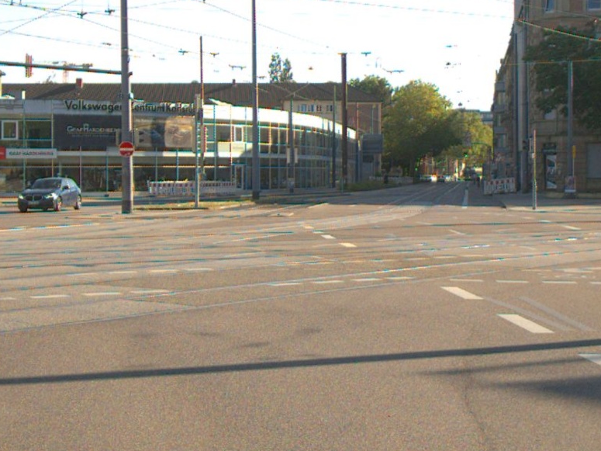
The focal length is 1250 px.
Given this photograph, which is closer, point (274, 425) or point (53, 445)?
point (53, 445)

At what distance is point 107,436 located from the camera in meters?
7.60

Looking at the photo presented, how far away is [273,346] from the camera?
38.2ft

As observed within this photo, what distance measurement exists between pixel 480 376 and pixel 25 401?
150 inches

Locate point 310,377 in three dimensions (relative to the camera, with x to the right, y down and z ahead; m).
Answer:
(0.08, 1.15, 10.02)

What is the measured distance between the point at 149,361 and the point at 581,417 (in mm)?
3791

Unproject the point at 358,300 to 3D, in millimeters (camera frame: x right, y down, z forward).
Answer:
(709, 879, 15475)

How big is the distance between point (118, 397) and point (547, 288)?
980cm

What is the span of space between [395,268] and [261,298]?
5.29m

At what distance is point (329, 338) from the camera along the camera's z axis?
1238cm

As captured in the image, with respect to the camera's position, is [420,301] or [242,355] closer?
[242,355]

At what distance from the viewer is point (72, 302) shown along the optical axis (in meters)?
15.2

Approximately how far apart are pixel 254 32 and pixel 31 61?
23208mm

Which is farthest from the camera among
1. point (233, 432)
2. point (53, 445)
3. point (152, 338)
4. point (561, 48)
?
point (561, 48)

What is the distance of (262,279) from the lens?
61.2ft

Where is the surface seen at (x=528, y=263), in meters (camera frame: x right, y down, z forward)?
(3.90, 0.61, 21.65)

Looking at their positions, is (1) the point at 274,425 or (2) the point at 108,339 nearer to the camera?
(1) the point at 274,425

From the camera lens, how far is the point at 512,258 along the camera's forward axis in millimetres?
22670

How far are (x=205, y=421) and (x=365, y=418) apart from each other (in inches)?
42.6

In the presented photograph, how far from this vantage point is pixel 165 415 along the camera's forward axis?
327 inches

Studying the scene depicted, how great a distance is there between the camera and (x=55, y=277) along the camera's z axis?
1912cm

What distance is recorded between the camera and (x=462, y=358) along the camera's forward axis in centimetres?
1128

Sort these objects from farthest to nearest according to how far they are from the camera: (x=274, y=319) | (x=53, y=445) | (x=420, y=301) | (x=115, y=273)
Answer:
(x=115, y=273), (x=420, y=301), (x=274, y=319), (x=53, y=445)
